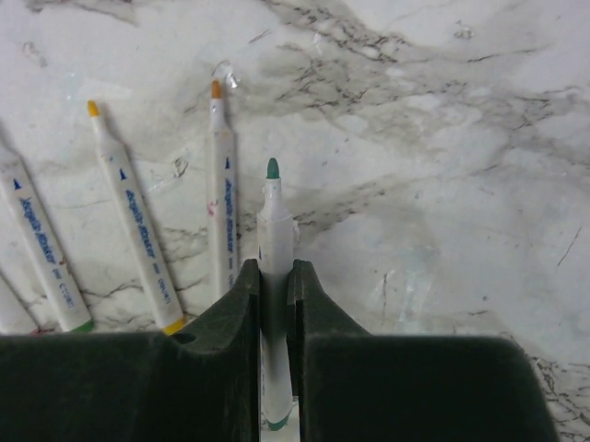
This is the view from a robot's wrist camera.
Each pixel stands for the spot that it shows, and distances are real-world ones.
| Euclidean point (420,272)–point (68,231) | 0.170 m |
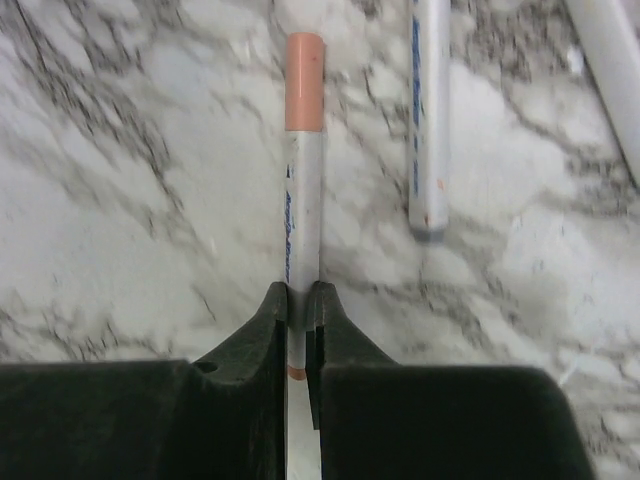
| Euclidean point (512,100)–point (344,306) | 0.094 m |
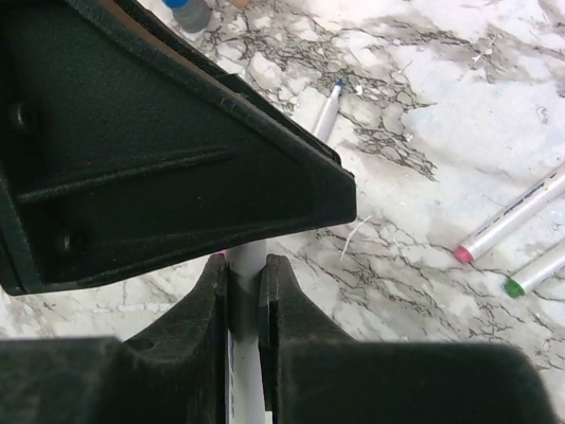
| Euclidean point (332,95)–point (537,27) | 0.152 m |
